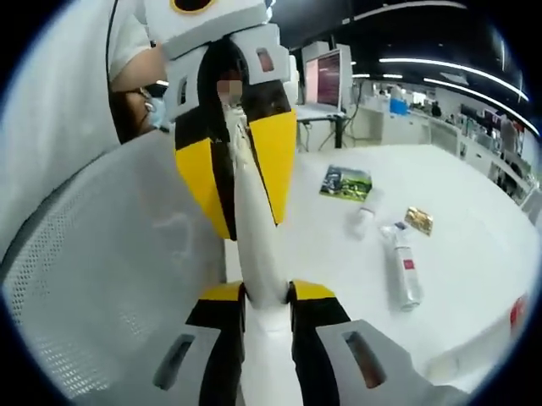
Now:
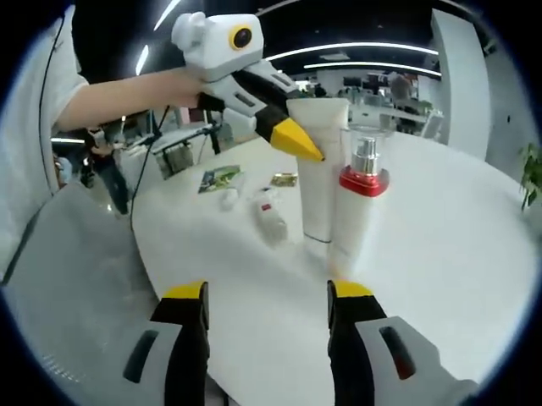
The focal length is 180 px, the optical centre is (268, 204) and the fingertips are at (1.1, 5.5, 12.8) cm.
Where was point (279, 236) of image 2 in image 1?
[410, 307]
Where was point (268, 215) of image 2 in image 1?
[410, 278]
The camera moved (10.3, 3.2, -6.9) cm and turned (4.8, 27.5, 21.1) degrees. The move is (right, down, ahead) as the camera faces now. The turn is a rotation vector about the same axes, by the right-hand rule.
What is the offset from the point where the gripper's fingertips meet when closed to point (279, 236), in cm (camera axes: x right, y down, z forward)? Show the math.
Same point in image 1: (410, 307)
Lens distortion: too large to triangulate
Depth ≈ 26.3 cm
Right of the camera = (x − centre x) × depth / focal length = (279 − 268) × 26.3 / 180 = 1.6 cm
Down from the camera = (y − centre y) × depth / focal length = (236 − 204) × 26.3 / 180 = 4.7 cm
From the fingertips = (right, down, depth) − fingertips = (1.6, 4.7, 26.3) − (1.1, 5.5, 12.8) = (0.5, -0.8, 13.5) cm
Between the fingers? no
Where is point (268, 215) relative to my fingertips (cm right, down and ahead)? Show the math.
Same point in image 1: (410, 278)
Lens distortion: too large to triangulate
Depth ≈ 27.2 cm
Right of the camera ≈ 0.1 cm
Down from the camera ≈ 1.8 cm
From the fingertips = (right, down, depth) − fingertips = (0.1, 1.8, 27.2) − (1.1, 5.5, 12.8) = (-1.0, -3.7, 14.4) cm
Between the fingers? no
